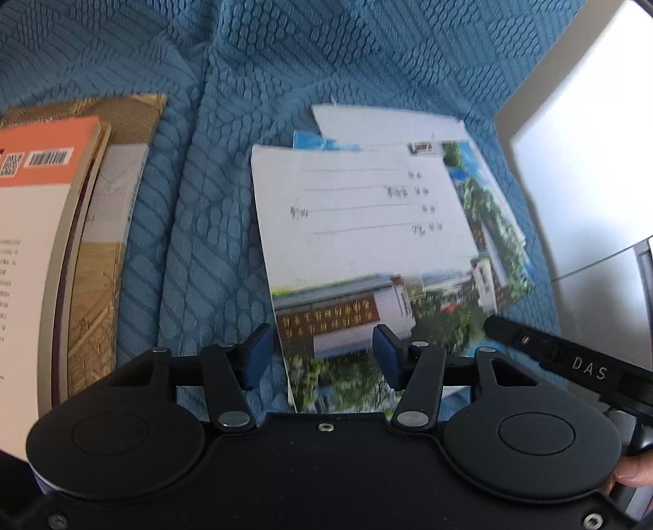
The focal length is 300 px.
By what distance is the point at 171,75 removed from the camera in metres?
0.220

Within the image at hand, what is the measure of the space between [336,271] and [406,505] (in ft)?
0.552

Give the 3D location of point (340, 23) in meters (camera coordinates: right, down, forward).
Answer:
(0.014, -0.223, 0.231)

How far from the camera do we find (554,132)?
345 mm

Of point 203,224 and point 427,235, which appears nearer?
point 203,224

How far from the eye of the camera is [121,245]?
15.7 cm

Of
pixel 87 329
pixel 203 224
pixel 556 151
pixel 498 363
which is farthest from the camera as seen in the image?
pixel 556 151

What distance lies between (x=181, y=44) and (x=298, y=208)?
23.1 cm

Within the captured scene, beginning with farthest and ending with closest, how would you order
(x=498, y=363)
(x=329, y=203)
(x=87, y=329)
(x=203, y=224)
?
(x=329, y=203)
(x=203, y=224)
(x=87, y=329)
(x=498, y=363)

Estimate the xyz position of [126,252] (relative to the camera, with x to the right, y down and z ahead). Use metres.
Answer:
(-0.125, -0.001, 0.161)

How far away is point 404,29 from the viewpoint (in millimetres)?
233

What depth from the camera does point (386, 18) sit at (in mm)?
224

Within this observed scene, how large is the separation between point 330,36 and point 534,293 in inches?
13.25

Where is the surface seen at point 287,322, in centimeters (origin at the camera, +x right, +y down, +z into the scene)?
(-2.3, 4.1, 18.0)

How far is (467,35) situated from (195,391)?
0.392m

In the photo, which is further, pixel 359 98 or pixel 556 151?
pixel 556 151

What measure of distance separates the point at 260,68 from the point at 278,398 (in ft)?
0.956

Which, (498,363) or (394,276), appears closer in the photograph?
(498,363)

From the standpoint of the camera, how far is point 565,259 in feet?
1.118

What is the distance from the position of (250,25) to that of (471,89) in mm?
262

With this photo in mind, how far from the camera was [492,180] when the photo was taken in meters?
0.301

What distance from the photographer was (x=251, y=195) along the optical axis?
0.666 feet

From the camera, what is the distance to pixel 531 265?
0.910 ft
